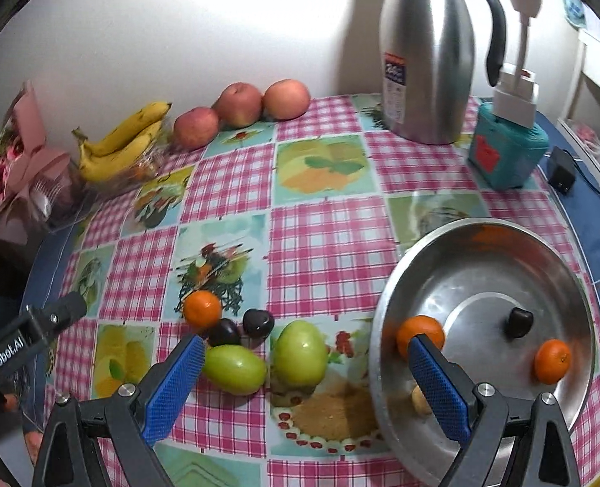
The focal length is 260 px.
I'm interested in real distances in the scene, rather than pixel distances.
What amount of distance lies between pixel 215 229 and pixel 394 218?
0.629ft

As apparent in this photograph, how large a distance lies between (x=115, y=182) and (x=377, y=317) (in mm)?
452

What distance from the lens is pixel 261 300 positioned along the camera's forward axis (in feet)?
0.732

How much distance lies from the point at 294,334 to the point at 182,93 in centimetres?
44.3

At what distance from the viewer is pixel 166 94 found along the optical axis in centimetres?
36.4

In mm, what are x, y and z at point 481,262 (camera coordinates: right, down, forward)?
(166, 14, 193)

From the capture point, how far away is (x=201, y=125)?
35.1cm

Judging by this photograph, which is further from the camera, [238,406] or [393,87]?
[393,87]

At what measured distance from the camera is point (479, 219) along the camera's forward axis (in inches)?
7.30

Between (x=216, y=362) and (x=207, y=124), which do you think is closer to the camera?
(x=216, y=362)

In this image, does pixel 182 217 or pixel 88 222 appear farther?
pixel 88 222

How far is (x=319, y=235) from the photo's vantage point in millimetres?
246

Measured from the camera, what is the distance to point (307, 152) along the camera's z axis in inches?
12.32

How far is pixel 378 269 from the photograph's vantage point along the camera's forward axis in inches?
8.52

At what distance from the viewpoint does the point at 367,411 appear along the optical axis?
158mm

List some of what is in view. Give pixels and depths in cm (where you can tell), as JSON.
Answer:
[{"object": "teal box", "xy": [508, 149], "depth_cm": 18.6}, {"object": "small brown fruit", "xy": [420, 399]}, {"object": "steel kettle", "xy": [427, 61], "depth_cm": 20.5}, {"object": "steel bowl", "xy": [473, 270], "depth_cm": 19.4}, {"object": "dark fruit", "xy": [519, 322], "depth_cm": 14.4}]

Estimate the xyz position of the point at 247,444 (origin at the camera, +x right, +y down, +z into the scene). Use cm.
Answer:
(-4.4, 16.0, 15.7)

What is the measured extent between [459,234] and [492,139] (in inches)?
5.08
